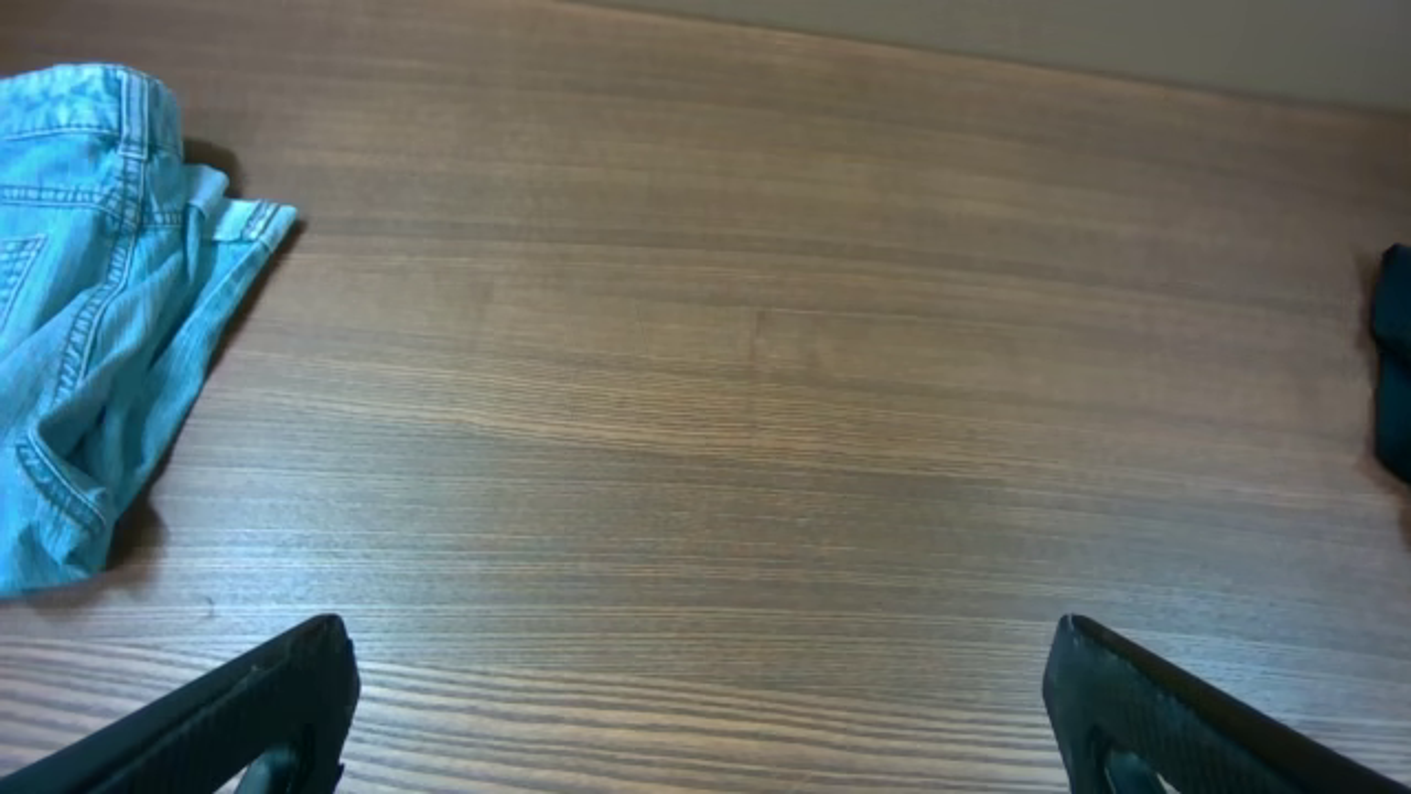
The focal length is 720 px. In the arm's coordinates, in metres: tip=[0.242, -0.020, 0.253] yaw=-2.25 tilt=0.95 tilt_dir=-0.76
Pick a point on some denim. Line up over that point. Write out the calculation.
Denim: at (135, 252)
Going straight down, the gripper lands at: (637, 745)
Gap right in the picture ≈ -0.284 m
Gap up in the picture ≈ 0.234 m
Picture right, in the arm's axes = (cos(yaw), sin(yaw)) = (cos(-2.25), sin(-2.25)) = (-0.628, -0.778)
Picture up, in the arm's axes = (-sin(yaw), cos(yaw)) = (0.778, -0.628)
Move = gap right · picture right + gap up · picture up = -0.284 · (-0.628, -0.778) + 0.234 · (0.778, -0.628) = (0.360, 0.074) m
New position = tip + move = (0.242, -0.020) + (0.360, 0.074) = (0.602, 0.054) m
Length of the move = √(0.360² + 0.074²) = 0.368 m
Lined up already (within 0.02 m)? 0.368 ≥ 0.02, so no
